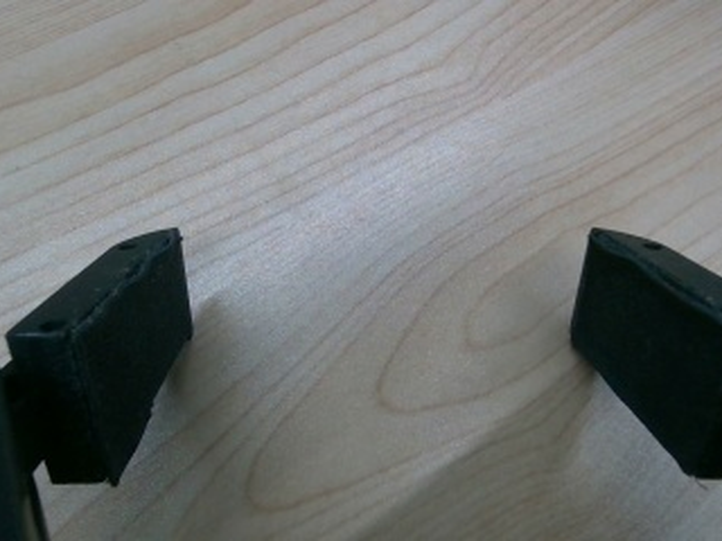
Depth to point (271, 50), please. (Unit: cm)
13.4 cm
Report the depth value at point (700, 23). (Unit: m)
0.144 m
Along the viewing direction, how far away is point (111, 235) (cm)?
11.0 cm
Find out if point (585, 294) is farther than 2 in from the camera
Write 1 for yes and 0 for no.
1
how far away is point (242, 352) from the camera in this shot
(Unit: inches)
4.0 in
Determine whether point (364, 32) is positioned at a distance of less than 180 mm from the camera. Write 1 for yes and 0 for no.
1
